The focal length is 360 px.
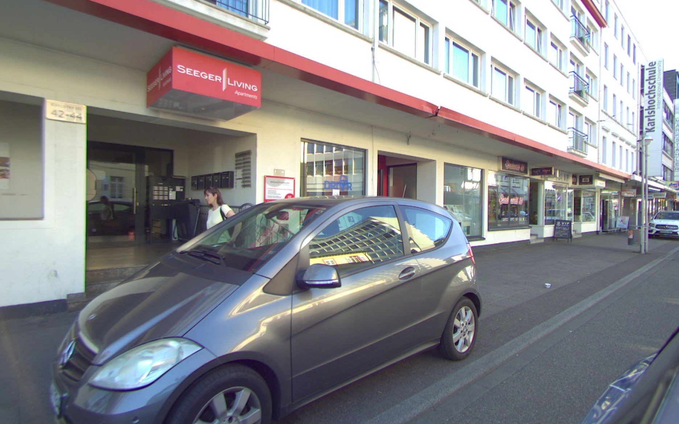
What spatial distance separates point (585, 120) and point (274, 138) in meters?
20.9

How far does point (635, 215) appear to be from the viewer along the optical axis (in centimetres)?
2982

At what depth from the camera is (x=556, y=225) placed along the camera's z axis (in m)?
17.6

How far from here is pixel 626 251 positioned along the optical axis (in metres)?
13.1

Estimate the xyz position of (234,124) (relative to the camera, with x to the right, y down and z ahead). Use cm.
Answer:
(-185, -148, 625)

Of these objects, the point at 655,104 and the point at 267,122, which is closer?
the point at 267,122

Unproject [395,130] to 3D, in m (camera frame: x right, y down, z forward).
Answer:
(1.43, -2.02, 9.27)

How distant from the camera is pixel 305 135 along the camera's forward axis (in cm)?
733

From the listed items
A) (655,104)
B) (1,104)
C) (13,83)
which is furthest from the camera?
(655,104)

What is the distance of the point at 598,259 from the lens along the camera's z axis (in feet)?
36.4

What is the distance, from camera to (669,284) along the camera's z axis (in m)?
7.73

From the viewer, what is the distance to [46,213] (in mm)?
4557

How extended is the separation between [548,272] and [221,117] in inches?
310

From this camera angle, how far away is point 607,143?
2469 cm

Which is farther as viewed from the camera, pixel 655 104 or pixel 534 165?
pixel 655 104

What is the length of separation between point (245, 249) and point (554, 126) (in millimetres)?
17905

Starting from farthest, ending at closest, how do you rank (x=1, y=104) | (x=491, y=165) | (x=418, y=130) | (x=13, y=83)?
(x=491, y=165), (x=418, y=130), (x=1, y=104), (x=13, y=83)

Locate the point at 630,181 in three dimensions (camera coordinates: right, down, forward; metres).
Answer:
(20.60, -2.06, 25.88)

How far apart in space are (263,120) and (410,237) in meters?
4.09

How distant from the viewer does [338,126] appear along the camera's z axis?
313 inches

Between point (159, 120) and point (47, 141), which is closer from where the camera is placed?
point (47, 141)

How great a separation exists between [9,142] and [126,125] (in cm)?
270

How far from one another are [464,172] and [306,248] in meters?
10.6
